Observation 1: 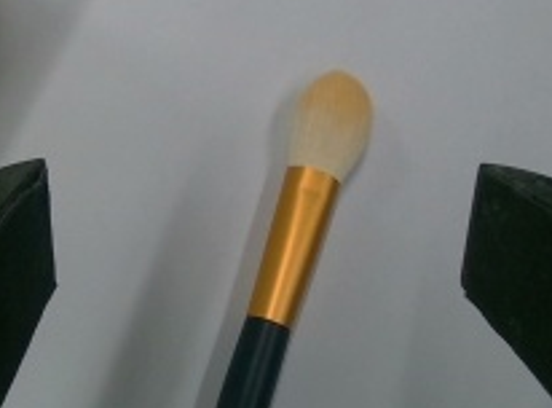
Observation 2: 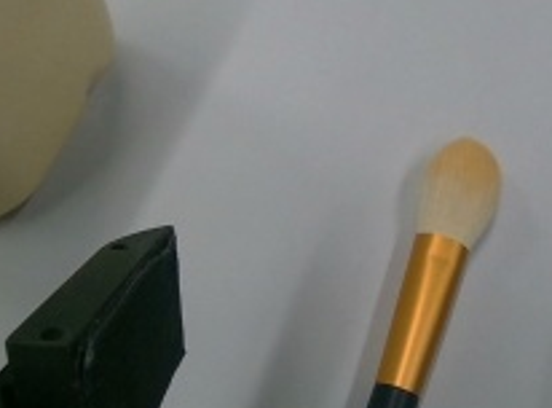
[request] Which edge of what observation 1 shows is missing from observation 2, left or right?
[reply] right
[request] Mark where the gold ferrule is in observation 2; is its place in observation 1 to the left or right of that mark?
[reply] left
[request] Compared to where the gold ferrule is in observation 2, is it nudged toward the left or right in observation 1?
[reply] left
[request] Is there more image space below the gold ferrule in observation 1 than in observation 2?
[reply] yes
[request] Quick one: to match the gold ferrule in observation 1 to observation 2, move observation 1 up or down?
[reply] down
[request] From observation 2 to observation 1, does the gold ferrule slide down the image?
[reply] no
